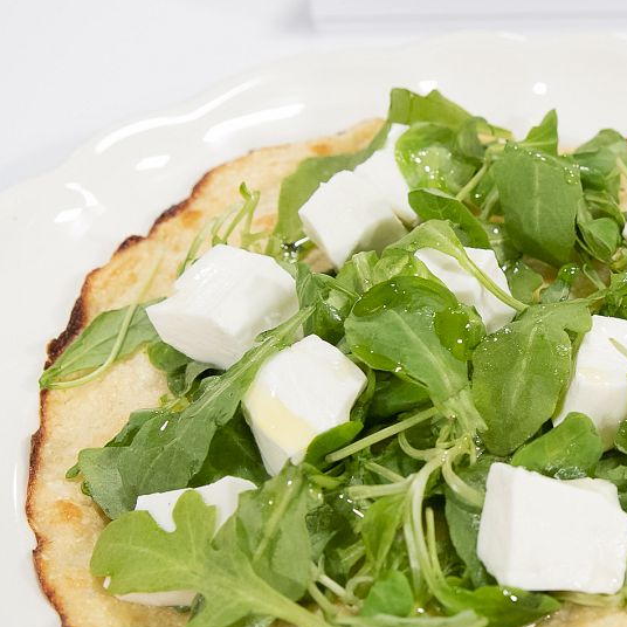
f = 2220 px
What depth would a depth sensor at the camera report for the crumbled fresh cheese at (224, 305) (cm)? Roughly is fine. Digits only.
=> 52
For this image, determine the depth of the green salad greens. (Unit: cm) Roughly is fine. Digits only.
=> 50
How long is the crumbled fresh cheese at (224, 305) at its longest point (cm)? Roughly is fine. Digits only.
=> 3
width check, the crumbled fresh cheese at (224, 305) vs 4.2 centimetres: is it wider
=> no
